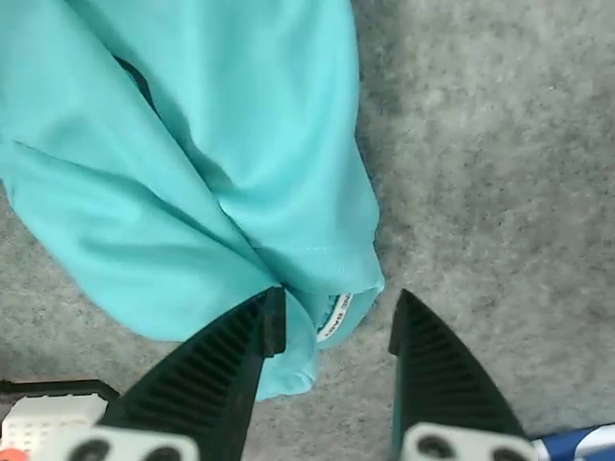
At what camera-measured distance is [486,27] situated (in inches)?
5.79

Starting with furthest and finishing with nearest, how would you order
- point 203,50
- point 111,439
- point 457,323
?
point 457,323 > point 203,50 > point 111,439

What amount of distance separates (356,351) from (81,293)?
5.56 inches

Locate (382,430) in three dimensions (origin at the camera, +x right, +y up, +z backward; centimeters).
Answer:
(3.8, -11.6, -25.3)

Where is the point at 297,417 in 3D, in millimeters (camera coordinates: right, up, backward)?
(-12, -108, -252)

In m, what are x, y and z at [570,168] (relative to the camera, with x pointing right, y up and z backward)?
(0.098, 0.024, -0.169)

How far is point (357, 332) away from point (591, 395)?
12.9cm

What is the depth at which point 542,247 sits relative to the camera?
18.7cm

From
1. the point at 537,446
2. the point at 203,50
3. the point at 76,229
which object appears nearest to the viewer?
the point at 203,50

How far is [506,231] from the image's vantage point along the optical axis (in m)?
0.184

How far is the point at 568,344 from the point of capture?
212mm

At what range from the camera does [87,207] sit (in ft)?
0.511

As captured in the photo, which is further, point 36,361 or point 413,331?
point 36,361

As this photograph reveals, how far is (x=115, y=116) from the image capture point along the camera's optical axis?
143 mm

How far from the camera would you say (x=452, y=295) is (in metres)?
0.202

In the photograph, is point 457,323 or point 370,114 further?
point 457,323

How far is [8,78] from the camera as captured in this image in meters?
0.141

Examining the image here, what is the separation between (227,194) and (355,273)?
5.7 cm

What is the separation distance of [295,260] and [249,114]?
5.6cm

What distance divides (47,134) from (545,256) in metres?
0.200

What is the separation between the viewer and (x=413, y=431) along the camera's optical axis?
0.077m

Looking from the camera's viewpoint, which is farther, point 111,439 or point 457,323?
point 457,323

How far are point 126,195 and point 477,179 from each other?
5.24 inches
